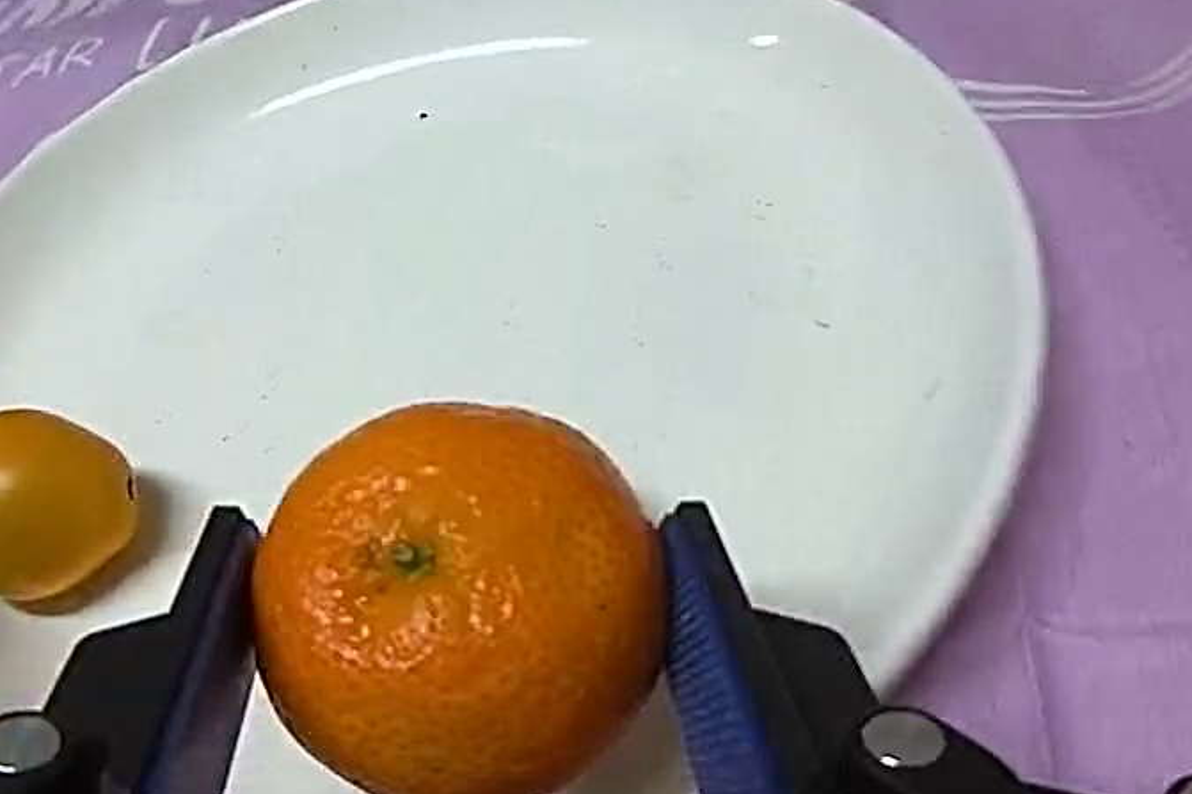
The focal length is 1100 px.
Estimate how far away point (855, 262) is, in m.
0.211
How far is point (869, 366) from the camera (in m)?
0.193
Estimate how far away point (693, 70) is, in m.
0.264
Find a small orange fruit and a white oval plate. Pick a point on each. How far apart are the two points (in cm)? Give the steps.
Small orange fruit: at (457, 569), depth: about 9.8 cm
White oval plate: at (674, 208), depth: about 24.4 cm
Offset across the image: about 6.2 cm
Depth offset = 24.4 - 9.8 = 14.6 cm
Total distance = sqrt(offset across the image^2 + depth offset^2) = sqrt(6.2^2 + 14.6^2) = 15.9 cm
